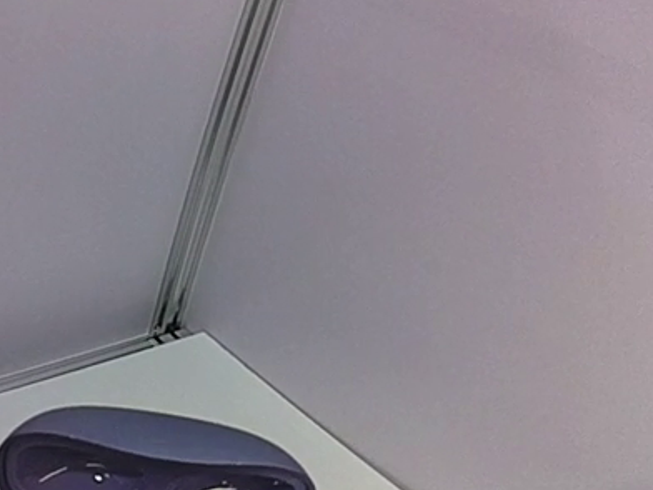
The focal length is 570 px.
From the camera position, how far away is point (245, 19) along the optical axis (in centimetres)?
65.2

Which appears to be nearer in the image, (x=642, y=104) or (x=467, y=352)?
(x=642, y=104)

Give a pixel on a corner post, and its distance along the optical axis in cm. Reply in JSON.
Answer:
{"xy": [227, 109], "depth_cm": 69.2}

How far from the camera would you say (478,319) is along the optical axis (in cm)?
56.2

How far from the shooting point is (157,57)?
582 mm

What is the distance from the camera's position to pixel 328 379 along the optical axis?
672mm

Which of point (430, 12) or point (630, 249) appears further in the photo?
point (430, 12)

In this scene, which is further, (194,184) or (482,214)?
(194,184)

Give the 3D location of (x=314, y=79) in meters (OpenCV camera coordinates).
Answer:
(-0.012, -0.190, 0.636)

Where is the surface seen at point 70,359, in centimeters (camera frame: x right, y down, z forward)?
(-33.1, 14.9, 67.9)

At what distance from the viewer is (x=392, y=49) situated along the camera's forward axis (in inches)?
22.78

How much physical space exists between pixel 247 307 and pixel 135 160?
23.9cm

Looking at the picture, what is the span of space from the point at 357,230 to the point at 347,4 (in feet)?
0.839

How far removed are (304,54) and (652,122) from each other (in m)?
0.389

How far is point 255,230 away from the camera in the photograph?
0.710m

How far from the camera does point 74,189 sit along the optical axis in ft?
1.879

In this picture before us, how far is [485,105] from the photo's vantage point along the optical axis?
21.00 inches

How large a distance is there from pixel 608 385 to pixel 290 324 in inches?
14.95
